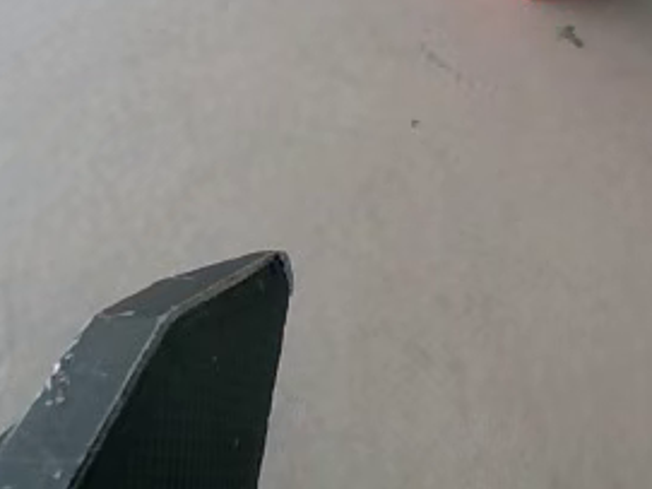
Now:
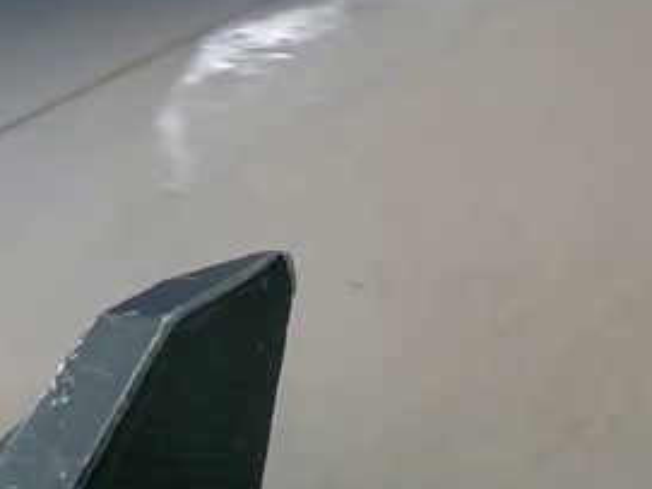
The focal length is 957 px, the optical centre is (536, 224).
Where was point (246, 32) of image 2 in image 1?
out of view
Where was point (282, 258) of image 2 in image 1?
on the gripper
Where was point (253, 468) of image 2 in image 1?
on the gripper
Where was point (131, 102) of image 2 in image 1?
out of view
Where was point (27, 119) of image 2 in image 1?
out of view
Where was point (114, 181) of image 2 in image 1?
out of view
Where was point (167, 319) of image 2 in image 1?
on the gripper
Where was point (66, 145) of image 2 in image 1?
out of view
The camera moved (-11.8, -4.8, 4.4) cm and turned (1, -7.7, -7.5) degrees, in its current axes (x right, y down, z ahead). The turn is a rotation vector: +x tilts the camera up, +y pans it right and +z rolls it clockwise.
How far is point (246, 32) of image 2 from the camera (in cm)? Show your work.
Same point in image 1: out of view, so can't triangulate
Estimated depth ≈ 22.7 cm
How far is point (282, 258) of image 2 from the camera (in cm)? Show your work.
Same point in image 1: it moves with the camera, so can't triangulate
Estimated depth ≈ 9.7 cm
